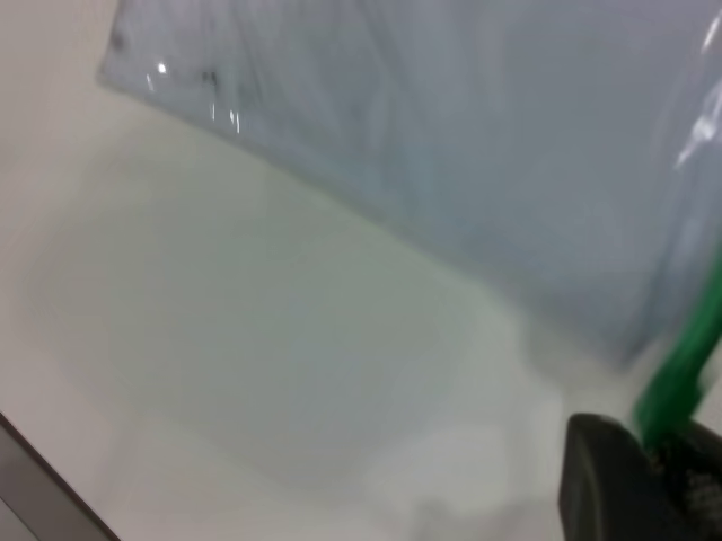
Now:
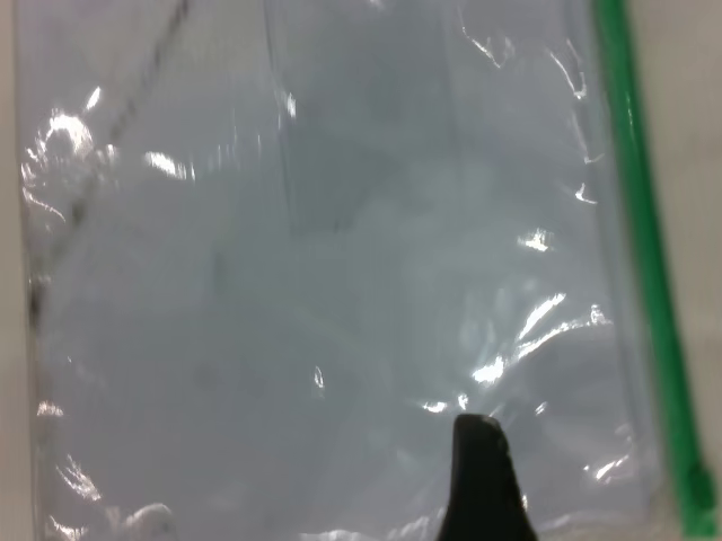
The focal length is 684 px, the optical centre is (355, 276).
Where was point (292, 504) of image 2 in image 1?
[326, 363]
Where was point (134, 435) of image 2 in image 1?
[160, 273]
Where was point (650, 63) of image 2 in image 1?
out of view
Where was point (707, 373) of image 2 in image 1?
out of view
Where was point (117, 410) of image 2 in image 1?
[143, 245]
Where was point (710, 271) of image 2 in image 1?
out of view
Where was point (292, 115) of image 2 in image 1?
out of view
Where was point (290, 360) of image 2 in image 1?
[340, 207]
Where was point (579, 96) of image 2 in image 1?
out of view
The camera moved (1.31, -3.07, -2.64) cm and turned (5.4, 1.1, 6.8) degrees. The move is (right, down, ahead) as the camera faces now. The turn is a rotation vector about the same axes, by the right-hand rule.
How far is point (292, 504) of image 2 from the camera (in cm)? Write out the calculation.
Same point in image 1: (326, 363)
Lens distortion: small
With the camera's turn undone = (326, 363) rotated by (-5.4, -1.1, -6.8) degrees = (327, 433)
Parallax in y = 433 - 504 = -71 px
Pixels from centre = 433 - 276 = 157 px
Depth = (focal length * move down - pixels from centre * move ahead) / parallax = (684 * (-3.07) - 157 * (-2.64)) / (-71) = (-2099.88 - (-414.48)) / (-71) = -1685.4 / (-71) = 23.7 cm
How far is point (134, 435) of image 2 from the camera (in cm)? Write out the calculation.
Same point in image 1: (160, 273)
Lens distortion: small
With the camera's turn undone = (160, 273) rotated by (-5.4, -1.1, -6.8) degrees = (149, 362)
Parallax in y = 362 - 435 = -73 px
Pixels from centre = 362 - 276 = 86 px
Depth = (focal length * move down - pixels from centre * move ahead) / parallax = (684 * (-3.07) - 86 * (-2.64)) / (-73) = (-2099.88 - (-227.04)) / (-73) = -1872.84 / (-73) = 25.7 cm
